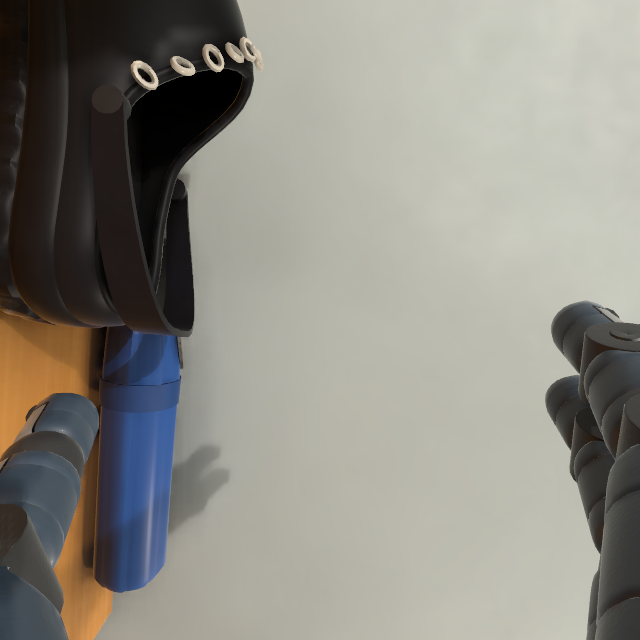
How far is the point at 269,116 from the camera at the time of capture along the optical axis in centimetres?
35.0

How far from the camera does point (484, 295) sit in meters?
0.36

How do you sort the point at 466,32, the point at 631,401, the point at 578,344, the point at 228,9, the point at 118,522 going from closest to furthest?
the point at 631,401 → the point at 578,344 → the point at 228,9 → the point at 118,522 → the point at 466,32

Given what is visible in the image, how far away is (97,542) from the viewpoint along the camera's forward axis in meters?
0.29

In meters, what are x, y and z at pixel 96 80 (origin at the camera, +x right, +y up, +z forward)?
(-0.090, 0.097, 0.172)

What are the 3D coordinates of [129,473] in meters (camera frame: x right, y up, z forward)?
(-0.126, -0.102, 0.281)

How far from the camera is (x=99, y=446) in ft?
0.94

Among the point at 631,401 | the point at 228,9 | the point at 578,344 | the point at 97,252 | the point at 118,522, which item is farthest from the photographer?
the point at 118,522

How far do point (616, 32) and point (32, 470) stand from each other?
48.6cm

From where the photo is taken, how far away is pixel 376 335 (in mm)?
364

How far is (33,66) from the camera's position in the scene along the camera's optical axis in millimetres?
168

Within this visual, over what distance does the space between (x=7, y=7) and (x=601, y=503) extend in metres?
0.26

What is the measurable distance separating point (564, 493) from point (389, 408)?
0.17m

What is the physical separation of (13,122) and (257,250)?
0.20 meters

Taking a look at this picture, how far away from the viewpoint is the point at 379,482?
372 millimetres

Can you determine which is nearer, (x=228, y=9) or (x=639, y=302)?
(x=228, y=9)

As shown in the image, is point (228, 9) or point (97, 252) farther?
point (228, 9)

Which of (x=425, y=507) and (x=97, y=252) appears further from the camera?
(x=425, y=507)

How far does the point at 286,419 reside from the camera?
366 millimetres

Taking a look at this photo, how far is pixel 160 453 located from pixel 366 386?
170mm

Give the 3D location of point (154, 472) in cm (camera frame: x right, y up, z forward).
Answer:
(-11.3, -10.4, 28.9)

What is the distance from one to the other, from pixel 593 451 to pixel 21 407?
24.1 centimetres

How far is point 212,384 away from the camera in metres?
0.36
